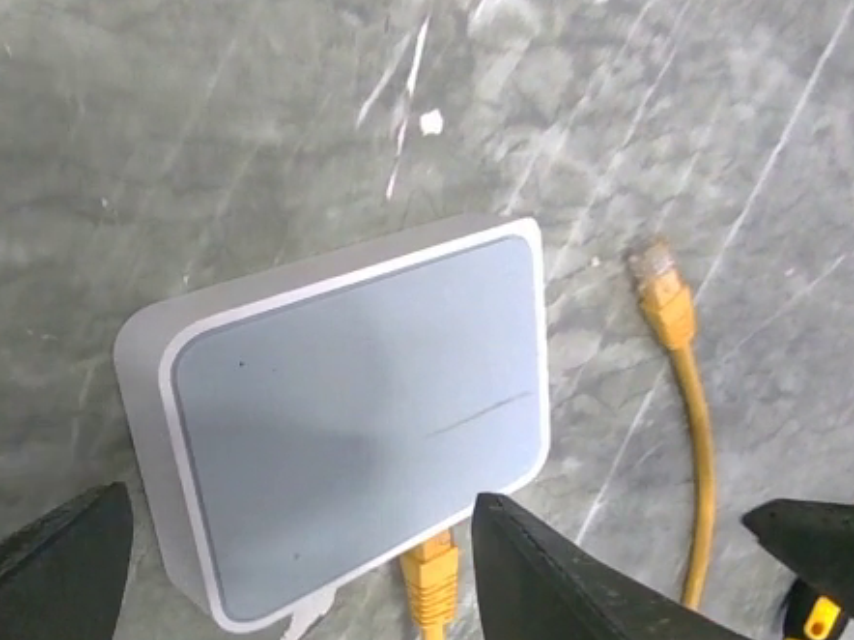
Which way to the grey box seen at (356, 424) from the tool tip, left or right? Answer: From what I can see, right.
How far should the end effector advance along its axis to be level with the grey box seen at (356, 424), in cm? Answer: That'd be 3.1cm.
